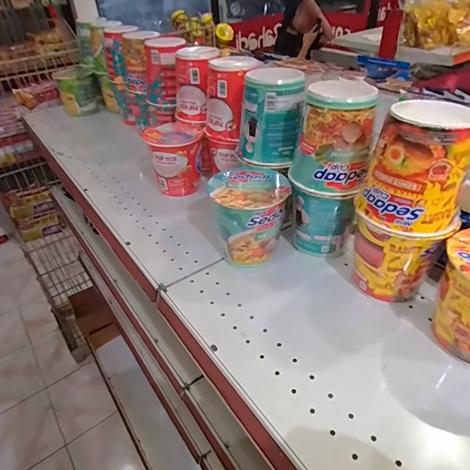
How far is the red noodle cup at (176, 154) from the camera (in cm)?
64.8
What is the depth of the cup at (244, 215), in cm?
50.4
